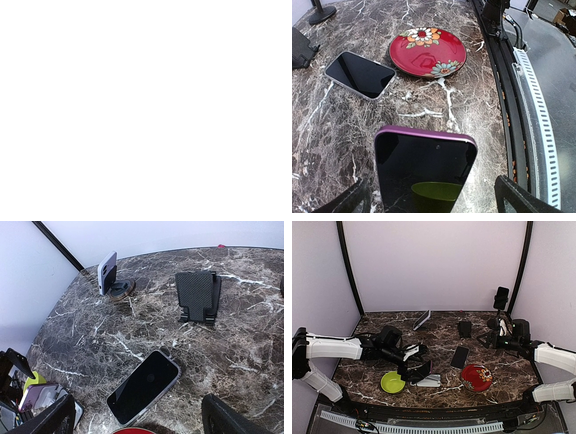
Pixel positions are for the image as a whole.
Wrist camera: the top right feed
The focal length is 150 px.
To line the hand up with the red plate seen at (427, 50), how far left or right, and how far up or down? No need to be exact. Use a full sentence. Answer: The lateral and vertical move bringing the gripper in line with the red plate seen at (427, 50) is 1 cm to the left and 7 cm up.
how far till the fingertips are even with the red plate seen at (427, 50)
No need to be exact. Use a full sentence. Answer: Along the tool axis, the red plate seen at (427, 50) sits beyond the tool tip by 26 cm.
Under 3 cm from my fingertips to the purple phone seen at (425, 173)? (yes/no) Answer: Yes
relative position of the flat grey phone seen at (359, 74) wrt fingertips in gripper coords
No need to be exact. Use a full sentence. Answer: The hand-frame displacement from the fingertips to the flat grey phone seen at (359, 74) is 14 cm to the left, 4 cm up and 20 cm forward.
